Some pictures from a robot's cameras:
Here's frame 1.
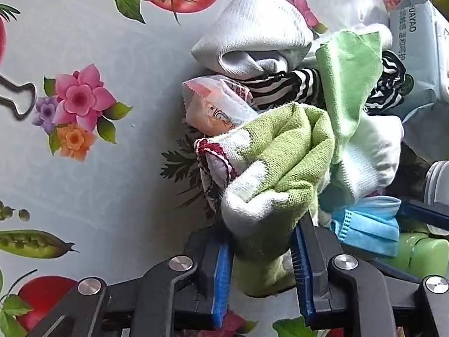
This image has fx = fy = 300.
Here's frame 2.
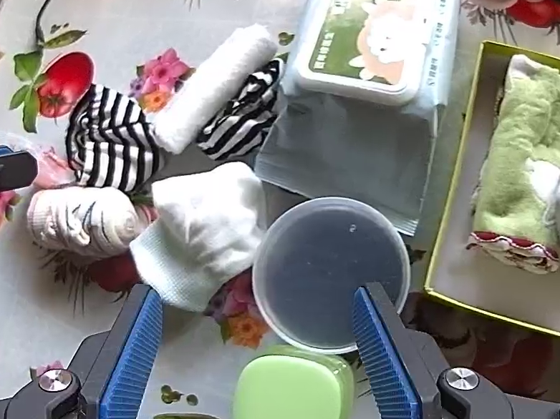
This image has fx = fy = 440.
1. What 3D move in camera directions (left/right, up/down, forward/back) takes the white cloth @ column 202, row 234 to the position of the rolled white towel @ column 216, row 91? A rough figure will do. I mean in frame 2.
Right 0 cm, up 9 cm and forward 4 cm.
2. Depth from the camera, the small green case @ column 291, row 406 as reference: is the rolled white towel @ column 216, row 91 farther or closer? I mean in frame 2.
Farther.
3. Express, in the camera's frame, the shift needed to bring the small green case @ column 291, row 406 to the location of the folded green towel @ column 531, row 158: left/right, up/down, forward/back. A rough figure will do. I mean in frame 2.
Right 13 cm, up 11 cm and forward 2 cm.
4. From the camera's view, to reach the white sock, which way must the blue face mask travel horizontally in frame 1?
Left.
